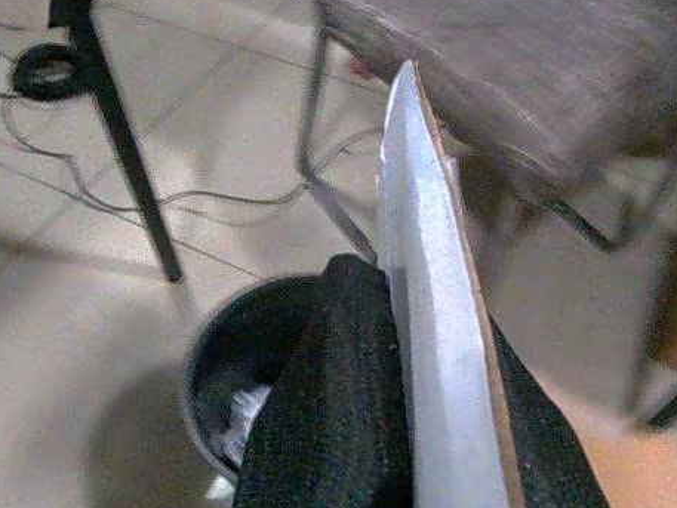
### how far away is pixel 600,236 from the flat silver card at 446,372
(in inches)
Approx. 41.5 inches

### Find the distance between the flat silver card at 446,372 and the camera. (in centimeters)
Approx. 6.2 centimeters

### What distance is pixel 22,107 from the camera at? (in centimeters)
Approx. 119.7 centimeters

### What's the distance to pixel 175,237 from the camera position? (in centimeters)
Approx. 100.9 centimeters

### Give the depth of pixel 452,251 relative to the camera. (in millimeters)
Approx. 71 millimeters

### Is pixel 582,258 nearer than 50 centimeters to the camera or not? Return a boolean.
False

